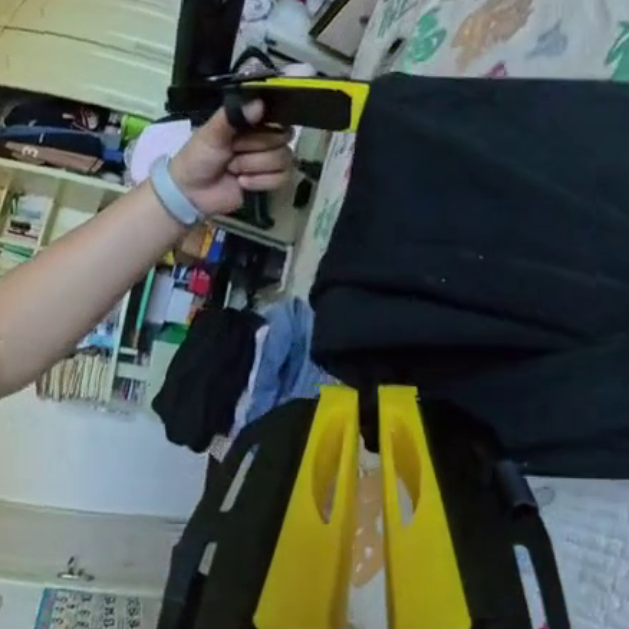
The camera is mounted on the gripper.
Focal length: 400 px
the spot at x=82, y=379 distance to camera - 187 cm
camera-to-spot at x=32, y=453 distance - 209 cm
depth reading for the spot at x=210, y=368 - 56 cm
